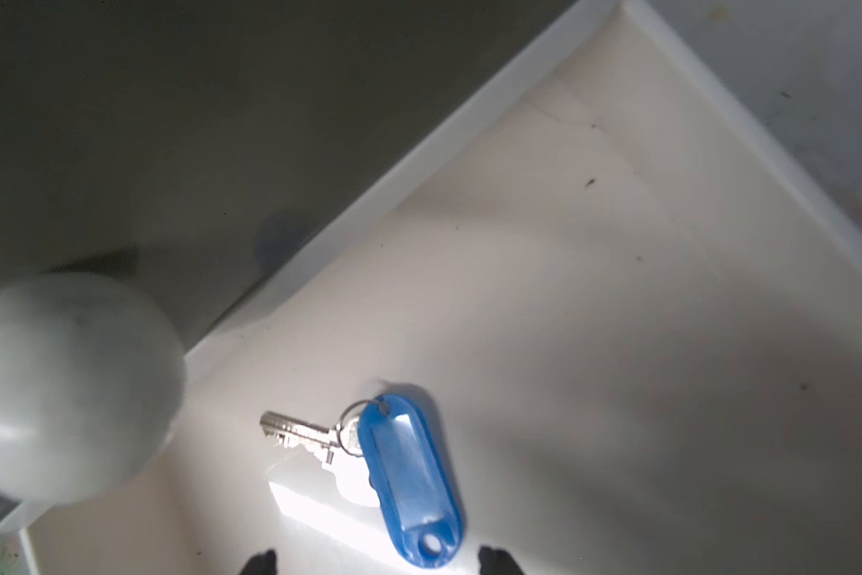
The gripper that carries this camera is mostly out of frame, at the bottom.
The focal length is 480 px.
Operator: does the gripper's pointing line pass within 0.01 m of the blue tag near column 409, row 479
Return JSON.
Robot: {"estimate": false}
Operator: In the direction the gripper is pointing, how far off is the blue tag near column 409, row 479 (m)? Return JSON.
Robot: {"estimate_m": 0.04}
